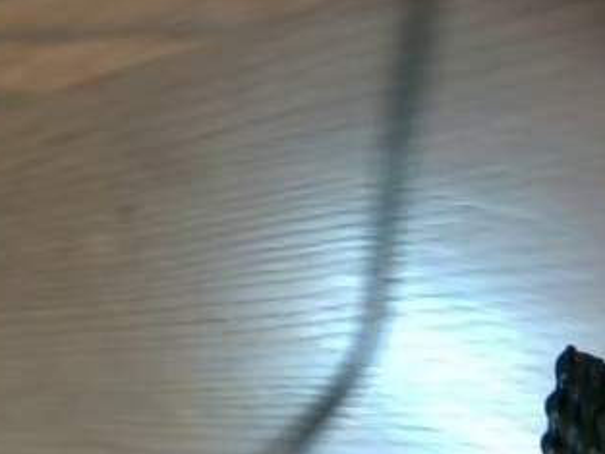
closest to cam between the spot at pixel (316, 93) and the spot at pixel (107, 412)?
That's the spot at pixel (316, 93).
Checking: how far is the spot at pixel (72, 95) from the spot at pixel (316, 93)?
approx 8.0 centimeters
Find the distance between the spot at pixel (107, 412) and the spot at pixel (441, 124).
Close to 16.3 centimeters.
how far away is the spot at pixel (441, 124) from the camera in this shot
The camera is 17.4 centimeters from the spot at pixel (441, 124).
Estimate how far from the lens the spot at pixel (72, 95) is.
19.5 centimeters from the camera.
Next: the spot at pixel (64, 257) or the spot at pixel (389, 203), which is closer to the camera?
The closer one is the spot at pixel (389, 203).
